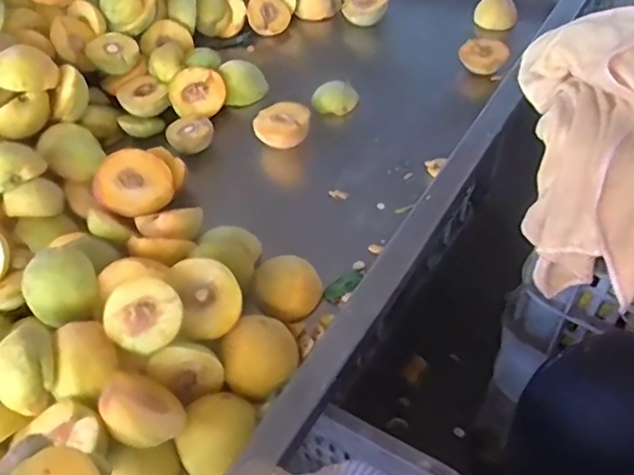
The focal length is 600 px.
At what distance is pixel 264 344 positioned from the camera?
47.1 centimetres

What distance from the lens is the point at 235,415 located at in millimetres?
436

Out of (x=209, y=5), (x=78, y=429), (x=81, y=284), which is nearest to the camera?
(x=78, y=429)

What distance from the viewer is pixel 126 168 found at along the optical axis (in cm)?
57.6

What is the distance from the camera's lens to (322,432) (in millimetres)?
613

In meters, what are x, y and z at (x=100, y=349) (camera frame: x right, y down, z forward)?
(-0.159, 0.082, 0.440)

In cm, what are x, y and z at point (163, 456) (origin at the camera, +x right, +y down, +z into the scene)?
(-11.0, 15.7, 43.1)

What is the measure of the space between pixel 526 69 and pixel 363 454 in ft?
1.27

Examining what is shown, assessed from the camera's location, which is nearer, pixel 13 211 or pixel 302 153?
pixel 13 211

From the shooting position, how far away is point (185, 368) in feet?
1.47

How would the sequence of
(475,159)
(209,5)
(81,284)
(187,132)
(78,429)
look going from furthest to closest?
(209,5) > (187,132) > (475,159) > (81,284) > (78,429)

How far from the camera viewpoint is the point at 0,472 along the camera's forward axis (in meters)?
0.30

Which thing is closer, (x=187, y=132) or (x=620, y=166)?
(x=620, y=166)

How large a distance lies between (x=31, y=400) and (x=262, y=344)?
0.17m

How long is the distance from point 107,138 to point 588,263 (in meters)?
0.52

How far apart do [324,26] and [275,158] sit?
0.879ft

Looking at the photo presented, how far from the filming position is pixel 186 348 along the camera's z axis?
44.6cm

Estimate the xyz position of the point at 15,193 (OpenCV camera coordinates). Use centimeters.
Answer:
(-27.3, -3.9, 54.3)

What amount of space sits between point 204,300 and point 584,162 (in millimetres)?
298

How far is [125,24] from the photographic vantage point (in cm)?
72.7

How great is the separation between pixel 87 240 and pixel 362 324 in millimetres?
258

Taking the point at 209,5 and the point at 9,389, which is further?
the point at 209,5

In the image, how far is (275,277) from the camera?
51.8 centimetres
